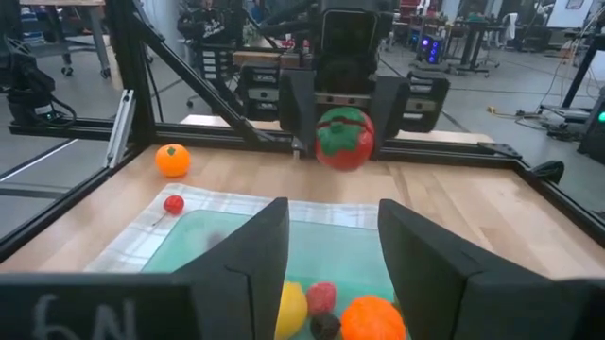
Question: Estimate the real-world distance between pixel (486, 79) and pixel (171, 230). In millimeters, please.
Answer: 5859 mm.

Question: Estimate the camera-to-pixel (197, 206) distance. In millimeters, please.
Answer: 427 mm.

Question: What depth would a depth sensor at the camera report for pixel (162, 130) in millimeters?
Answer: 626 mm.

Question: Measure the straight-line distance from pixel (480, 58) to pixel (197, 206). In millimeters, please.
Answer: 6456 mm.

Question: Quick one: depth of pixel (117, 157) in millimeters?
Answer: 528 mm.

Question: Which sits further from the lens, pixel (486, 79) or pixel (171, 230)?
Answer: Pixel (486, 79).

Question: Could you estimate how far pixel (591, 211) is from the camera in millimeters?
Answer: 434 mm.

